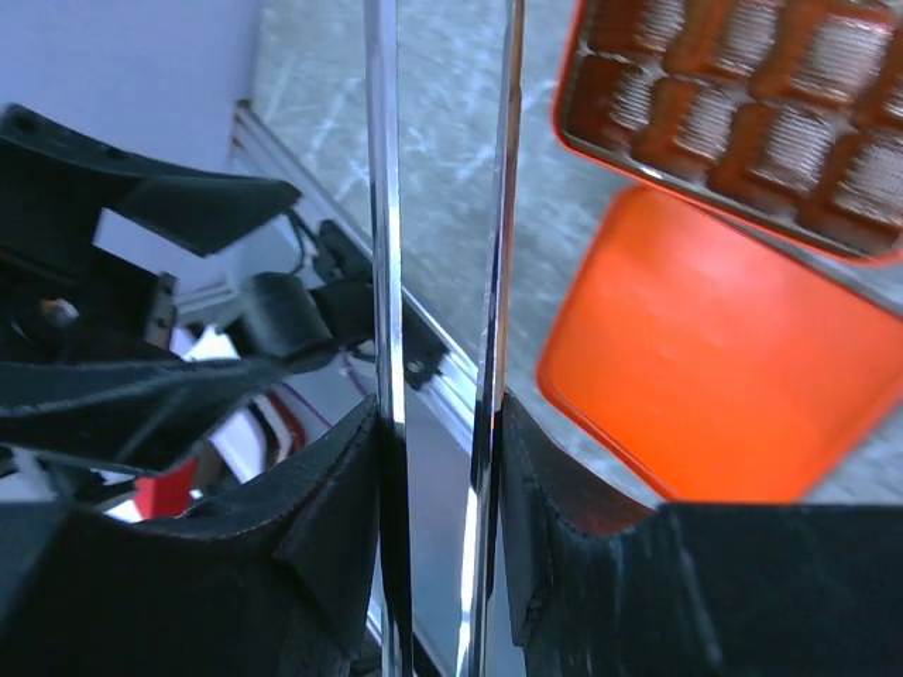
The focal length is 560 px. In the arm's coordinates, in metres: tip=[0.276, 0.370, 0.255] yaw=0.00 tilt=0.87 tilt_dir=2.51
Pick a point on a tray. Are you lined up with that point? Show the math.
Tray: pixel (728, 373)
Going straight down, the gripper lands at: (753, 247)
Gap right in the image ≈ 0.000 m
Gap up in the image ≈ -0.078 m
Image right, in the arm's axes = (cos(yaw), sin(yaw)) = (cos(0.00), sin(0.00)) = (1.000, 0.000)
Image up, in the arm's axes = (-sin(yaw), cos(yaw)) = (0.000, 1.000)
Move = gap right * image right + gap up * image up = 0.000 * (1.000, 0.000) + (-0.078) * (0.000, 1.000) = (0.000, -0.078) m
Goal = tip + move = (0.276, 0.370) + (0.000, -0.078) = (0.276, 0.292) m
Length of the move = sqrt(0.000^2 + (-0.078)^2) = 0.078 m
Lined up (within 0.02 m)? 0.078 >= 0.02, so no
